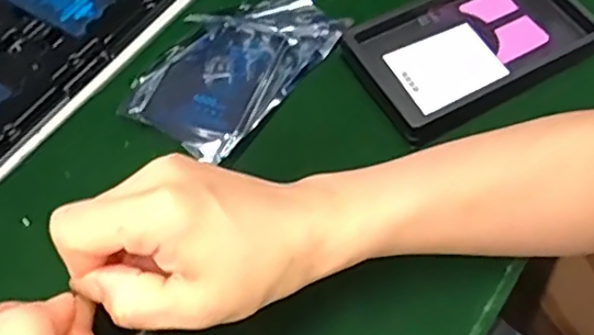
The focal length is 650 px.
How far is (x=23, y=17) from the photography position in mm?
498

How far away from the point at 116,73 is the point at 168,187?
22.7 cm

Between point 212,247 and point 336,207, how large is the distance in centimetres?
6.0

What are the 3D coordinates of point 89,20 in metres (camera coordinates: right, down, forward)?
(-0.150, -0.108, 0.487)

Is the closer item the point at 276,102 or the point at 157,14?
the point at 276,102

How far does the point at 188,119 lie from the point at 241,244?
18.4 centimetres

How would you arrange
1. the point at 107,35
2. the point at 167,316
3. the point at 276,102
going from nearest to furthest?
the point at 167,316, the point at 276,102, the point at 107,35

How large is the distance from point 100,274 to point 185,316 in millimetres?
38

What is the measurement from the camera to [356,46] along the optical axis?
429mm

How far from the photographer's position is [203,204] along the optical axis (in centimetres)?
26.4

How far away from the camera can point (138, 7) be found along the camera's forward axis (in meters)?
0.49

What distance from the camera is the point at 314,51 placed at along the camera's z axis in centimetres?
45.1

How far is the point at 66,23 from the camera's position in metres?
0.49

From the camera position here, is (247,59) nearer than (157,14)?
Yes

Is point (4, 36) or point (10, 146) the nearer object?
point (10, 146)

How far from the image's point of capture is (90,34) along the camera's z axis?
0.48 meters

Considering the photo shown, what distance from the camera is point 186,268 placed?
0.26 meters

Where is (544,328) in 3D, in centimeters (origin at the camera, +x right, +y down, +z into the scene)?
(28.0, 18.2, 71.0)

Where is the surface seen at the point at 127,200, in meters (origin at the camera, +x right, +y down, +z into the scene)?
(-0.066, 0.013, 0.260)

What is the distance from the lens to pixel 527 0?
47.7 centimetres

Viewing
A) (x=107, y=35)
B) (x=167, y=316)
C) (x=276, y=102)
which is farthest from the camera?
(x=107, y=35)

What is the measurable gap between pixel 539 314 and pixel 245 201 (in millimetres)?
549

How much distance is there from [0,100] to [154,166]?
225mm
